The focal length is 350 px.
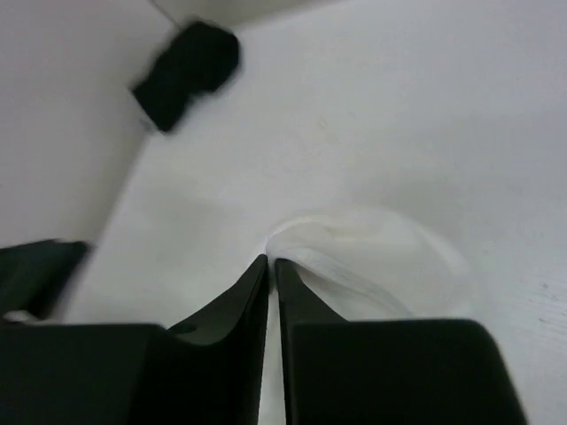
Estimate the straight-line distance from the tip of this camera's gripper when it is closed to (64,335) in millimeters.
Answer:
117

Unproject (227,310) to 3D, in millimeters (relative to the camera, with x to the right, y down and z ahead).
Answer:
(-14, 24, 87)

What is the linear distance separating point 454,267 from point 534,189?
0.079 m

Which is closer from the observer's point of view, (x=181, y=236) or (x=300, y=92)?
(x=300, y=92)

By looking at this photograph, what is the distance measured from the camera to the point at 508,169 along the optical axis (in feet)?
0.856

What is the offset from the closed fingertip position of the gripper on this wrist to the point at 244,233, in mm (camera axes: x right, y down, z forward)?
(-41, 1, 254)

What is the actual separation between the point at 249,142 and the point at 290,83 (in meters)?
0.092

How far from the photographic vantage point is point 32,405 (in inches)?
1.17

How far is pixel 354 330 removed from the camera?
33mm

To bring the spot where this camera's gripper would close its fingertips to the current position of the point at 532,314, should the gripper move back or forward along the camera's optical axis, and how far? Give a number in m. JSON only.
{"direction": "forward", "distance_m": 0.074}

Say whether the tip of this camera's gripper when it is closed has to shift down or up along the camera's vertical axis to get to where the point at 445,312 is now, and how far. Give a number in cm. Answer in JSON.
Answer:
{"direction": "down", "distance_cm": 5.1}

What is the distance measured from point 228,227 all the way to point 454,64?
292 millimetres

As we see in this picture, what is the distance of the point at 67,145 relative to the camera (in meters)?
0.644

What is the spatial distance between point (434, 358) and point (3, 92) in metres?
0.743

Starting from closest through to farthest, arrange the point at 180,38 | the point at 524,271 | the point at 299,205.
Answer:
the point at 524,271 < the point at 299,205 < the point at 180,38

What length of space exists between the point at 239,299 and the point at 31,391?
6.6 centimetres

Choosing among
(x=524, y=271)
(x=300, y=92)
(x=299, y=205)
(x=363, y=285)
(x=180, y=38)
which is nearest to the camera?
(x=524, y=271)

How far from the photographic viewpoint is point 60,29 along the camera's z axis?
1.995ft

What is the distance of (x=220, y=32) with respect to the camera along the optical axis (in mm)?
559

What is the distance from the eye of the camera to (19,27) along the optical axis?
0.566 m

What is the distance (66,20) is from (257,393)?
0.762 metres

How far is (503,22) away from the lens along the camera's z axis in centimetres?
30.4

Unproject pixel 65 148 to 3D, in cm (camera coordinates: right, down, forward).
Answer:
(-40.9, -12.6, 64.2)

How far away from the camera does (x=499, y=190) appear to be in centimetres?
26.0

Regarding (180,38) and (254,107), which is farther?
(180,38)

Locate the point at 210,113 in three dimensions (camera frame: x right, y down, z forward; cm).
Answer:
(-11.5, -15.7, 53.7)

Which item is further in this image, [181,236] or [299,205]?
[181,236]
